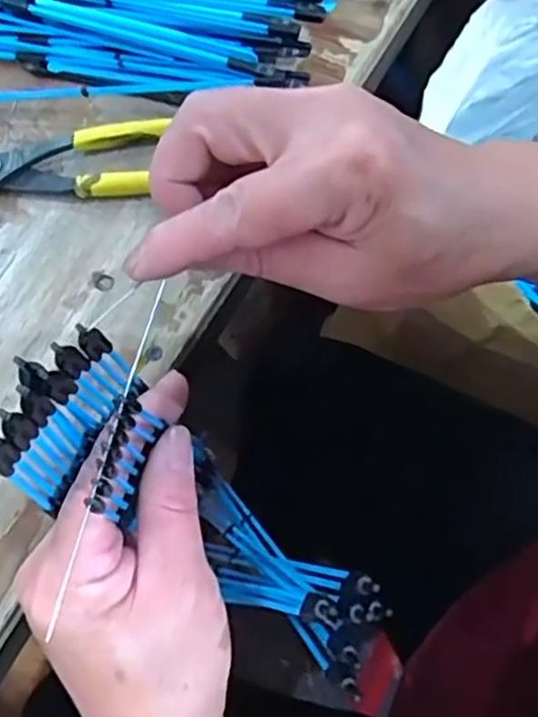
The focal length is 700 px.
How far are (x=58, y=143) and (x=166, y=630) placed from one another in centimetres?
27.6

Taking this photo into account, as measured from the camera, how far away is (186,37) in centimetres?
39.9

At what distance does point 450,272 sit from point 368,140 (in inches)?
1.97

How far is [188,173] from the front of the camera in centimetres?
20.9

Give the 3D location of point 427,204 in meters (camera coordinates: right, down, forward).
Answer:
(0.043, -0.044, 0.198)

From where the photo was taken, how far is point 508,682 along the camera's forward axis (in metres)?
0.305

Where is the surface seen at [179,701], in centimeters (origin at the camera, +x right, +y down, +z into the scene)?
(-2.9, 10.4, 23.2)

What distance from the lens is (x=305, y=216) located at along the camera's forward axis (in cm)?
19.5

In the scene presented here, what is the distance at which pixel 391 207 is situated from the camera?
0.195m

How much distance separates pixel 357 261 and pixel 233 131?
5.3 cm

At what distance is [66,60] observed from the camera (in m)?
0.414

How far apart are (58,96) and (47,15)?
0.054 meters

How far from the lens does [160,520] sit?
241 millimetres

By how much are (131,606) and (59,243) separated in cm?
22.0

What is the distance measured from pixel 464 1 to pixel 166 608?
0.868 metres

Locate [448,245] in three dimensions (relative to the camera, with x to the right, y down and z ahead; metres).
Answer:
(0.050, -0.034, 0.205)

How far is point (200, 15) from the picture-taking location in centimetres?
39.4

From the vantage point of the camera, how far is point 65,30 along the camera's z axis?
41.2 centimetres
